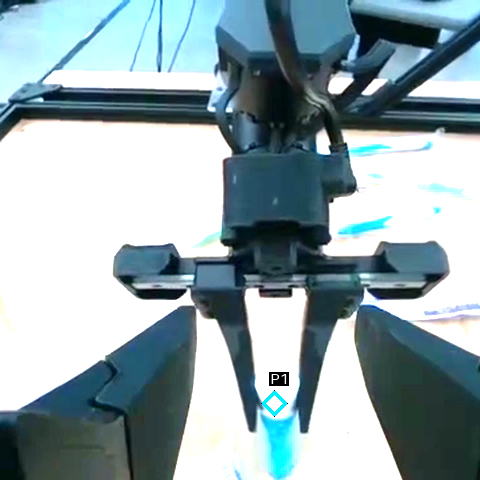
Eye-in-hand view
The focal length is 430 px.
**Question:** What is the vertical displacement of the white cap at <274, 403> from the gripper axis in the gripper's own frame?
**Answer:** 91 millimeters down

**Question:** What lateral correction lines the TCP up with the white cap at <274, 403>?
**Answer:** 9 millimeters to the right

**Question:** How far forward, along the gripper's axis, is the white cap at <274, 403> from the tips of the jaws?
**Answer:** About 77 millimeters

